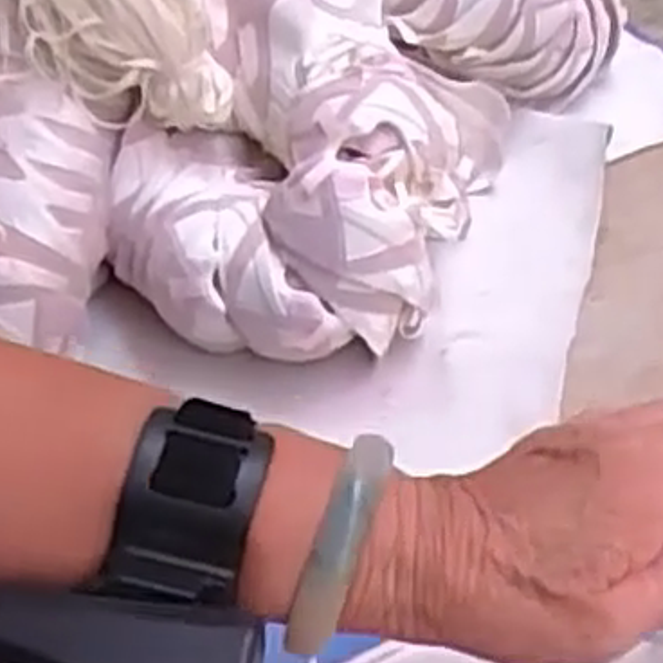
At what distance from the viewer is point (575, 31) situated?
140.6 cm

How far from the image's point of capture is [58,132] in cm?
112.5

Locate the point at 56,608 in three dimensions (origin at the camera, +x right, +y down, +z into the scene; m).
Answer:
(-0.071, 0.071, 0.326)

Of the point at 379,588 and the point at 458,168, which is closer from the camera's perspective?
the point at 379,588

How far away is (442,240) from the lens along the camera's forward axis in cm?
124.8

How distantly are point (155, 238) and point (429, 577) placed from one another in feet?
2.831

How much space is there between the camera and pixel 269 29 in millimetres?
1183

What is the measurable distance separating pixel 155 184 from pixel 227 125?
0.101 meters

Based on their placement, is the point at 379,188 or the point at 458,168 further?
the point at 458,168

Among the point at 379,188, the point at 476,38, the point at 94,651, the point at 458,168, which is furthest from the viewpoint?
the point at 476,38

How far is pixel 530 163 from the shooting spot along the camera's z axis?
1304 millimetres

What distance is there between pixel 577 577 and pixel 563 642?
19 mm

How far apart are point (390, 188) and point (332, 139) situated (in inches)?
3.22

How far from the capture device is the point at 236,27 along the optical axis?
1213 millimetres

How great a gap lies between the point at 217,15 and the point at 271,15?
0.062 metres

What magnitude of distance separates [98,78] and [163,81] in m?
0.059

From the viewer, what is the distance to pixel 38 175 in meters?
1.088

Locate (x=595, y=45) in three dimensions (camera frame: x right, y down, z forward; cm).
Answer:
(32.0, -34.6, 145.3)

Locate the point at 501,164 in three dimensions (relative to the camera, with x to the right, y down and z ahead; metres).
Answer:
(0.184, -0.181, 1.312)

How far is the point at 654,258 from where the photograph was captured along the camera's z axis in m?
1.258

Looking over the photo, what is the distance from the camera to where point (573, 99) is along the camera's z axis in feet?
4.777

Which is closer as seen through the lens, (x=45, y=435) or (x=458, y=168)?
(x=45, y=435)

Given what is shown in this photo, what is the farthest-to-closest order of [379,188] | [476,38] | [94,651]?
[476,38] → [379,188] → [94,651]
